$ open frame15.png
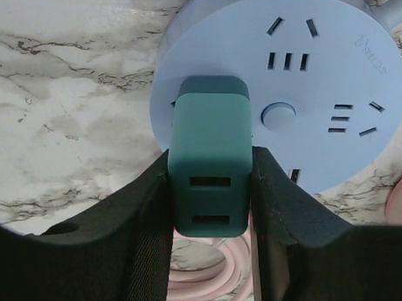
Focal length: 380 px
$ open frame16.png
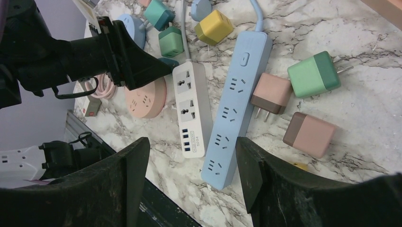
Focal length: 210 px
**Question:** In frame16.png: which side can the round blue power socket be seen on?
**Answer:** left

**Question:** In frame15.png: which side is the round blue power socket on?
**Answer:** right

